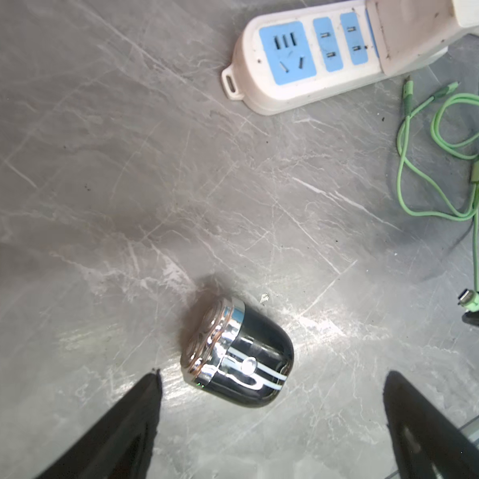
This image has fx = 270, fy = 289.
(1) Distance and direction, both horizontal and vertical, from the gripper's aim to the white charger block seen at x=304, y=55? Round it.
Solution: About 2 centimeters to the right and 11 centimeters up.
(2) Looking down the gripper's axis, how far ahead of the tips is the white charger block seen at x=304, y=55? Round it.
Solution: I'd say 15 centimeters.
(3) Are my fingertips within 4.9 centimeters of the shaver seen at x=238, y=353?
Solution: No.
